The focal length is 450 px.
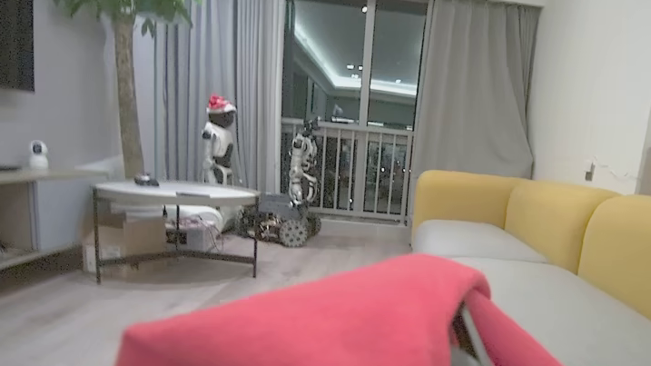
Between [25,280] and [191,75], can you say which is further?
[191,75]

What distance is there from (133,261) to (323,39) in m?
2.521

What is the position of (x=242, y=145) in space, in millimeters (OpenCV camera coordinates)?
(-632, -288, 3910)

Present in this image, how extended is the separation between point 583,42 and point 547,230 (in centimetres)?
135.7

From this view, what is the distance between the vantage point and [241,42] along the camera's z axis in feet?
12.905

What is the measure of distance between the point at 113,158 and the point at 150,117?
0.492 metres

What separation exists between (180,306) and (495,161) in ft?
8.151

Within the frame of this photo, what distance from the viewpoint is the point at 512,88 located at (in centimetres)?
345.7

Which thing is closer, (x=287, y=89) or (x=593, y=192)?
(x=593, y=192)

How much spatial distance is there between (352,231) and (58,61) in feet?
7.313

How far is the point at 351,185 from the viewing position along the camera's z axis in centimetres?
407.8

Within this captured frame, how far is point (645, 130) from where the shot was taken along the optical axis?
1796mm

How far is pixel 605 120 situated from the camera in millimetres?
2180

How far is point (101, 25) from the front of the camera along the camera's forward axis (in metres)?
3.084

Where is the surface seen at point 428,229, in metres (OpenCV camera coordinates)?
(0.569, 0.257, 2.472)

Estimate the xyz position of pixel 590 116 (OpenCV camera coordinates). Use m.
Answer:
(1.487, -0.386, 2.371)

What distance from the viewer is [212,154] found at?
11.703 feet

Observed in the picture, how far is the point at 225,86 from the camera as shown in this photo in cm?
388.3

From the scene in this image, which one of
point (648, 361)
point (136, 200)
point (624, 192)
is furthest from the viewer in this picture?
point (136, 200)

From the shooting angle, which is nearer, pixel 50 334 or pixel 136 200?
pixel 50 334

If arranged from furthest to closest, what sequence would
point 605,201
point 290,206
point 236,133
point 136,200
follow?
point 236,133 → point 290,206 → point 136,200 → point 605,201

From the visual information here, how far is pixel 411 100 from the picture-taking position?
3.993 meters

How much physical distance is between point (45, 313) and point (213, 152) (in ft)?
5.824
